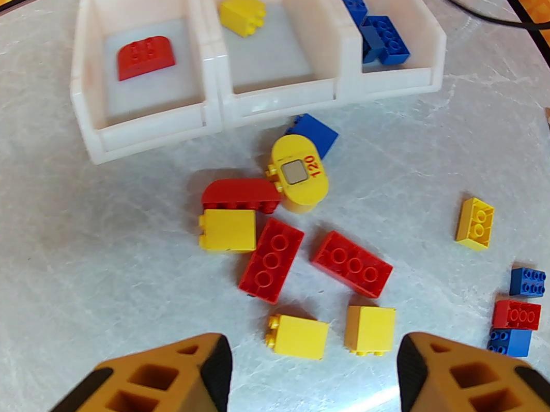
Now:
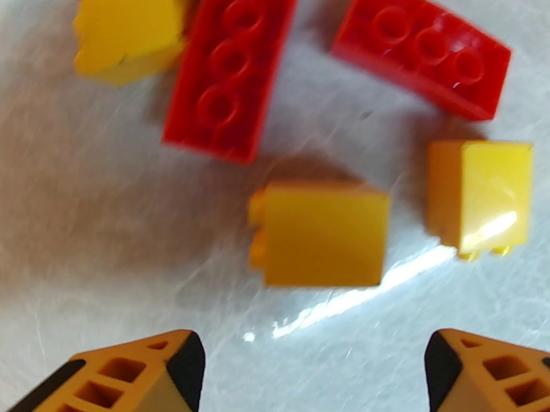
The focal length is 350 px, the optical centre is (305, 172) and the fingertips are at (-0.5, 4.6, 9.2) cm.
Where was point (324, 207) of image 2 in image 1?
[302, 326]
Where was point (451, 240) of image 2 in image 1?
[354, 347]
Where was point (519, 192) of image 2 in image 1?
[386, 329]
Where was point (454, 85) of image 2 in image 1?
[362, 283]
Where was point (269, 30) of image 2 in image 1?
[289, 251]
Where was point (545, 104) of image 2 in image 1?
[416, 289]
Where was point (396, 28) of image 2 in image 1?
[340, 257]
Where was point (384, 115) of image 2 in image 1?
[329, 292]
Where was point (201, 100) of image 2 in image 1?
[257, 275]
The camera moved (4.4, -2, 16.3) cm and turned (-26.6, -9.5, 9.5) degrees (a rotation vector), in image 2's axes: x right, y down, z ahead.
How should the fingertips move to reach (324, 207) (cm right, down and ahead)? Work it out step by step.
Match in image 1: (302, 326)
Lens distortion: too large to triangulate
Estimated depth ≈ 10.3 cm
Right of the camera = (x - centre x) * depth / focal length = (324 - 305) * 10.3 / 350 = 0.6 cm
Down from the camera = (y - centre y) * depth / focal length = (207 - 172) * 10.3 / 350 = 1.0 cm
Offset = (right, down, depth) - fingertips = (0.6, 1.0, 10.3) - (-0.5, 4.6, 9.2) = (1.1, -3.6, 1.1) cm
Between the fingers? no
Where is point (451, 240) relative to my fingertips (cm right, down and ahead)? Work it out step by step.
Match in image 1: (354, 347)
Lens distortion: too large to triangulate
Estimated depth ≈ 11.5 cm
Right of the camera ≈ 5.2 cm
Down from the camera ≈ 2.4 cm
Offset = (right, down, depth) - fingertips = (5.2, 2.4, 11.5) - (-0.5, 4.6, 9.2) = (5.7, -2.2, 2.3) cm
Between the fingers? no
